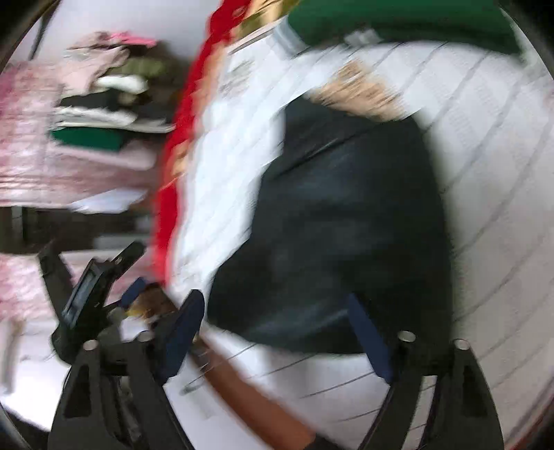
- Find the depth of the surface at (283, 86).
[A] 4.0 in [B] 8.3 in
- [B]
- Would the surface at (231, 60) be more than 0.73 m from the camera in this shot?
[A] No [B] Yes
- [A]
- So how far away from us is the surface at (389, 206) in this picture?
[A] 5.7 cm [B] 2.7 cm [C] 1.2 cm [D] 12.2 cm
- [D]
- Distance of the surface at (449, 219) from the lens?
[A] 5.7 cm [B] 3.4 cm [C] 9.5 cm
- [C]
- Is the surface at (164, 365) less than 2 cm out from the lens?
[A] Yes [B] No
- [B]
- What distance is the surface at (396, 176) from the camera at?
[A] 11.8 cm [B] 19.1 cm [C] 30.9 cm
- [A]
